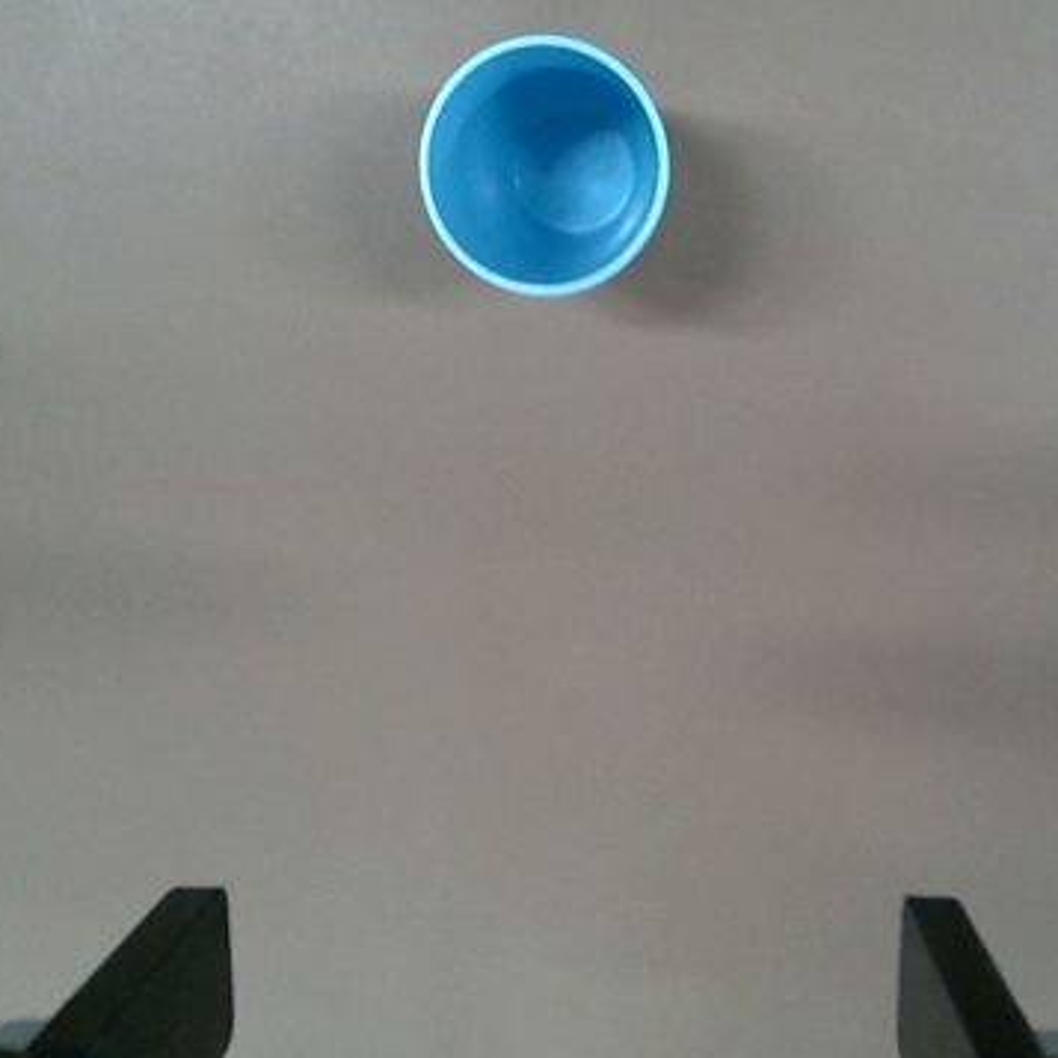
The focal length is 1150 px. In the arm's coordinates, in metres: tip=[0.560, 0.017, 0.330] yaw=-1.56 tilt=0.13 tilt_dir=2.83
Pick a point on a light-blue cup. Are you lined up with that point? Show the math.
Light-blue cup: pixel (540, 143)
Going straight down, the gripper lands at: (649, 455)
Gap right in the picture ≈ -0.042 m
Gap up in the picture ≈ 0.127 m
Picture right, in the arm's axes = (cos(yaw), sin(yaw)) = (cos(-1.56), sin(-1.56)) = (0.011, -1.000)
Picture up, in the arm's axes = (-sin(yaw), cos(yaw)) = (1.000, 0.011)
Move = gap right × picture right + gap up × picture up = -0.042 × (0.011, -1.000) + 0.127 × (1.000, 0.011) = (0.127, 0.043) m
Goal = tip + move = (0.560, 0.017) + (0.127, 0.043) = (0.687, 0.060) m
Distance to move = √(0.127² + 0.043²) = 0.134 m
Lined up (within 0.02 m)? 0.134 ≥ 0.02, so no
